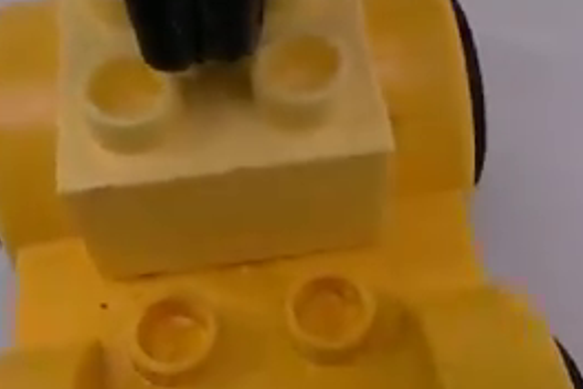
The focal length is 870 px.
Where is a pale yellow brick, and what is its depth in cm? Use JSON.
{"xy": [219, 191], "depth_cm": 8.4}
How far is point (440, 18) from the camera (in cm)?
10.1
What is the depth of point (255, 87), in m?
0.084
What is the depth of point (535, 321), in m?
0.084
